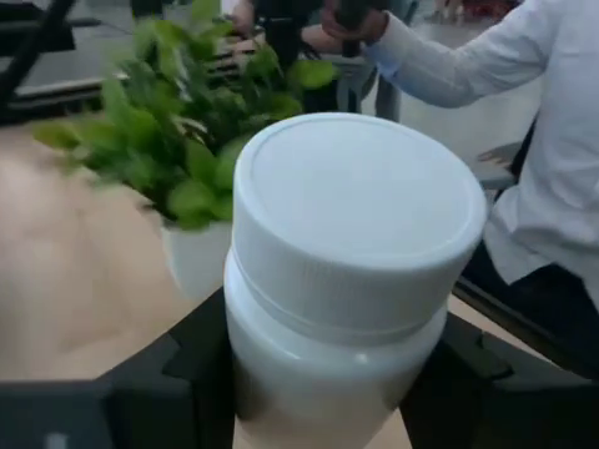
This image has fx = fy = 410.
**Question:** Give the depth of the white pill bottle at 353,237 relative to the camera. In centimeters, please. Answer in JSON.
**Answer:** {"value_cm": 4.9}

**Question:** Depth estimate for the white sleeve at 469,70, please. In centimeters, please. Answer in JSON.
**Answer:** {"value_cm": 69.8}

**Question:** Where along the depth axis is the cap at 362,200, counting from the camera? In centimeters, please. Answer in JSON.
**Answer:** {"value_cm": 5.3}

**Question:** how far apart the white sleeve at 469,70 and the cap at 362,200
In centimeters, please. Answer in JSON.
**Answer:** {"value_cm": 74.8}

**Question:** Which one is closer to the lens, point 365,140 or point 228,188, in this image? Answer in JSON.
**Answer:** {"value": "point 365,140"}

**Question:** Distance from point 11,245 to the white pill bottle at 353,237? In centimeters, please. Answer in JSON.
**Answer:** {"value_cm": 33.9}

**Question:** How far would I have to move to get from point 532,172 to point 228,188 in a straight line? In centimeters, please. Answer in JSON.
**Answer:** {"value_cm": 72.1}

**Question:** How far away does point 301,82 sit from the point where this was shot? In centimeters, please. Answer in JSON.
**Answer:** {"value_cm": 22.3}

